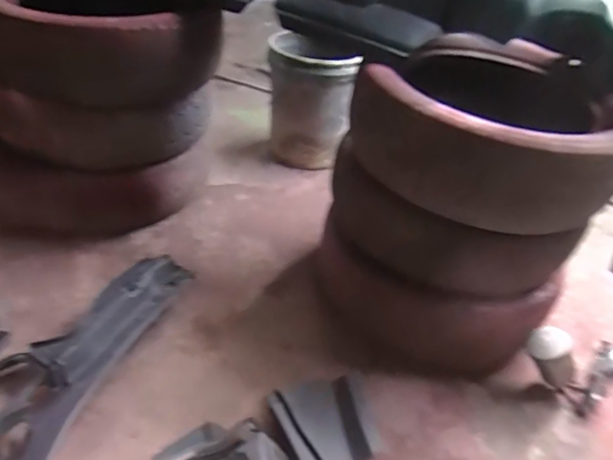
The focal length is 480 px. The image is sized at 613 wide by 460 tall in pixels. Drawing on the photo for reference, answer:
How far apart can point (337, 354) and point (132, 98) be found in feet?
2.410

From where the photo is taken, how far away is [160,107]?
1128 millimetres

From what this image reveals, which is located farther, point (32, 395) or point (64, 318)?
point (64, 318)

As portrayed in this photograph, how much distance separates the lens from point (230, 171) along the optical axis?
1569 mm

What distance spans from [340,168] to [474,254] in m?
0.378

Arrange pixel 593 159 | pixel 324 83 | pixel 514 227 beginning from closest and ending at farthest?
pixel 593 159 < pixel 514 227 < pixel 324 83

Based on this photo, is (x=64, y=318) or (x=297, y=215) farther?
(x=297, y=215)

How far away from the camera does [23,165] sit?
46.15 inches

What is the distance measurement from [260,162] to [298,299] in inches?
26.92

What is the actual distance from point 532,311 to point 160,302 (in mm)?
767

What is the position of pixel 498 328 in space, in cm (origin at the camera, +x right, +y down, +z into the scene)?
(38.7, 19.9, 95.7)

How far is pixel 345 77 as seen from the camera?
1.374 meters

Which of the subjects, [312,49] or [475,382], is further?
[312,49]

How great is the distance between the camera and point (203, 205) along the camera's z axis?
1.356 m

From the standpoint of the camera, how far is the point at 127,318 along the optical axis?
0.934m

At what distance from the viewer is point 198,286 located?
3.714 ft

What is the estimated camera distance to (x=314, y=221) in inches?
54.08

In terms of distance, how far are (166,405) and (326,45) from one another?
1.092m

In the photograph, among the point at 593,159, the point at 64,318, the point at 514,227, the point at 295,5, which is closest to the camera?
the point at 593,159

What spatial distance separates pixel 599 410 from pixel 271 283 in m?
0.742

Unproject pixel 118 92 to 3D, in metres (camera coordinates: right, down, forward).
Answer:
(-0.425, -0.312, 1.076)

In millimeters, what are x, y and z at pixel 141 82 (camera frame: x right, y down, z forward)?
(-371, -331, 1070)

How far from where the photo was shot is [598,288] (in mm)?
1302
